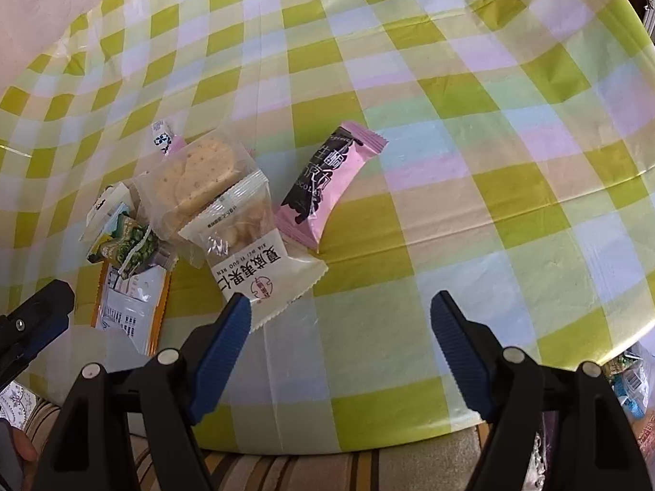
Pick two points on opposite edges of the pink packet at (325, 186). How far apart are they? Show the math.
Real size: about 8.0 cm
Edges: (292, 238), (363, 127)
Size in the image = sqrt((363 - 292)^2 + (238 - 127)^2) = 132 px
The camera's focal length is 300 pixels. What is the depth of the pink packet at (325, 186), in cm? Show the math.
Depth = focal length * real size / size in the image = 300 * 8.0 / 132 = 18.2 cm
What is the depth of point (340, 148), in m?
0.17
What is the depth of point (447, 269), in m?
0.16
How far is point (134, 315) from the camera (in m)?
0.15
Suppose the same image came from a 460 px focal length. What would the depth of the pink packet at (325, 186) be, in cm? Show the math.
Depth = focal length * real size / size in the image = 460 * 8.0 / 132 = 27.9 cm
